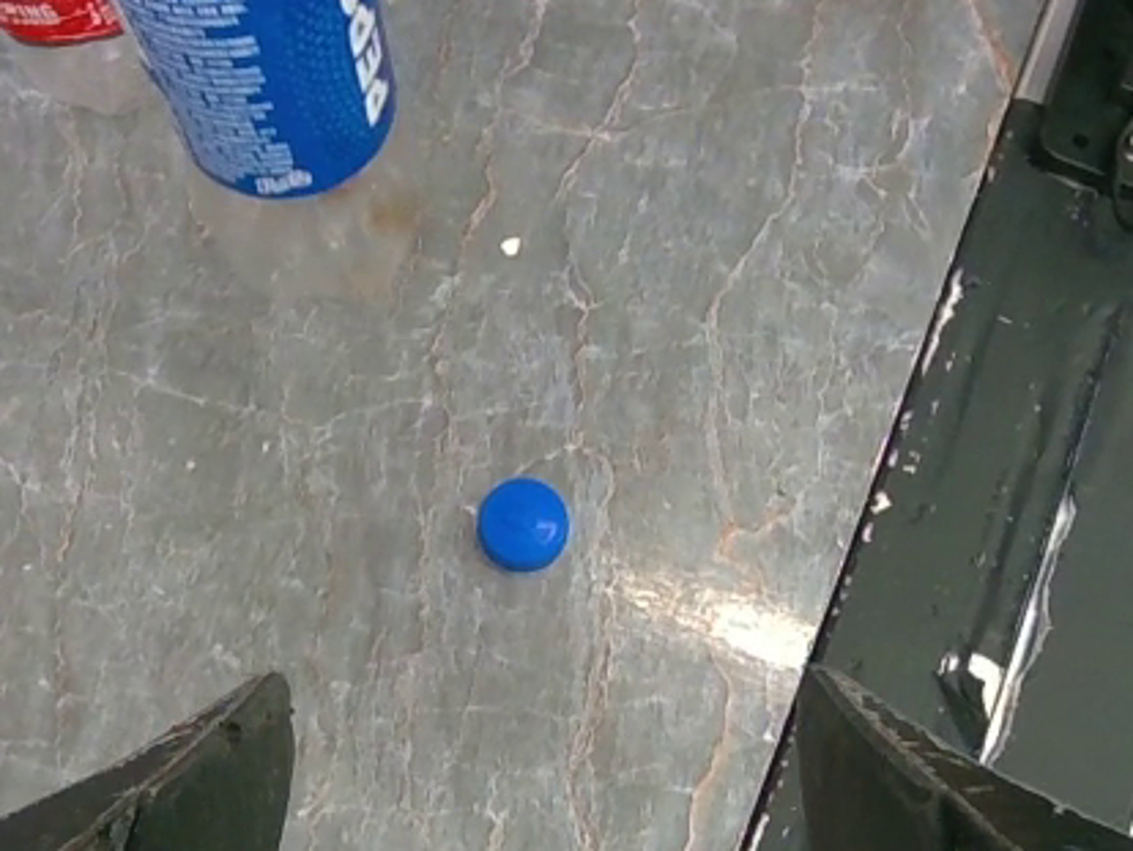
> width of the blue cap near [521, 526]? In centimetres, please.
3.0 centimetres
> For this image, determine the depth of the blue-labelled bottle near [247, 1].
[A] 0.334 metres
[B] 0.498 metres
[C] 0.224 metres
[C] 0.224 metres
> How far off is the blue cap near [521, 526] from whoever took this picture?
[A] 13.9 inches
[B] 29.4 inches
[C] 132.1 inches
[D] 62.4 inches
[A] 13.9 inches
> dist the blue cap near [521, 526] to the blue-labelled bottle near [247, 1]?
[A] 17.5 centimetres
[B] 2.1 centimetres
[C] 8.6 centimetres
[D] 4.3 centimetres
[A] 17.5 centimetres
